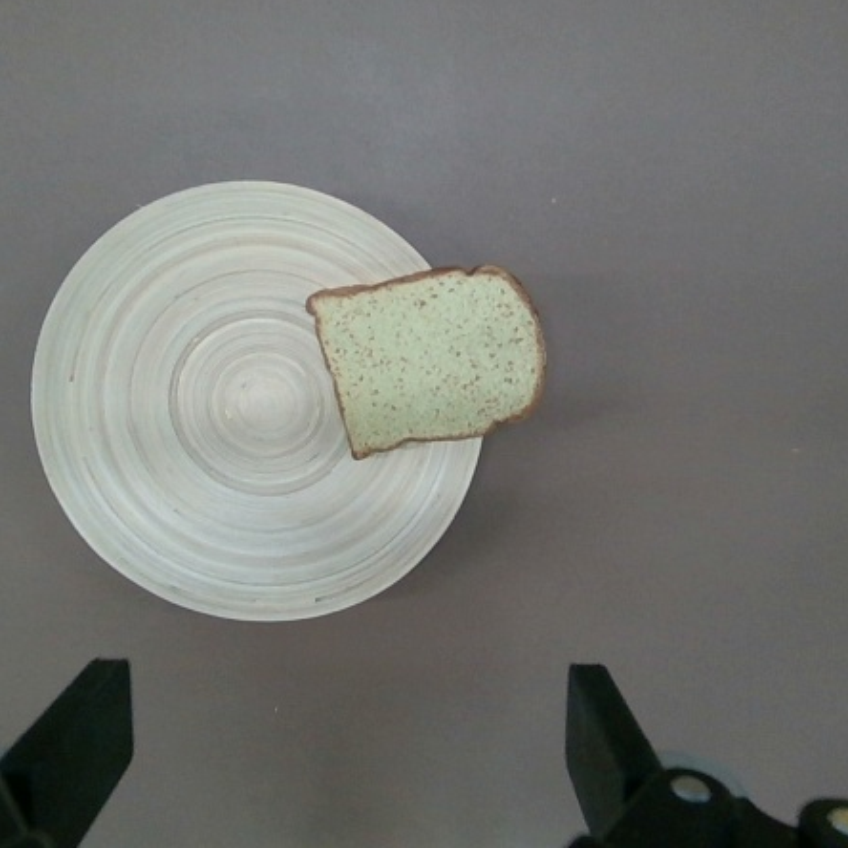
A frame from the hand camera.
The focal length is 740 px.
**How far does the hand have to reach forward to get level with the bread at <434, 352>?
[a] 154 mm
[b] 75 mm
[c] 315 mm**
[c]

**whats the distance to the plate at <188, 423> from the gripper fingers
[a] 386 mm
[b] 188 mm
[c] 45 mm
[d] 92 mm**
[a]

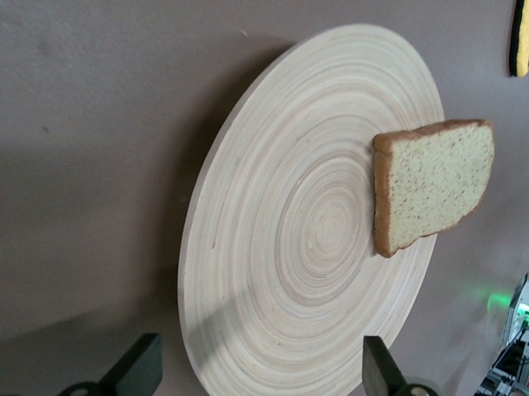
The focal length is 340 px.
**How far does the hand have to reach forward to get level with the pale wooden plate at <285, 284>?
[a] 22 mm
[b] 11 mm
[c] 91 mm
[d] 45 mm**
[c]

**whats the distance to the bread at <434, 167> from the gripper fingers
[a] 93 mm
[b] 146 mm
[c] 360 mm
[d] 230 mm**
[d]

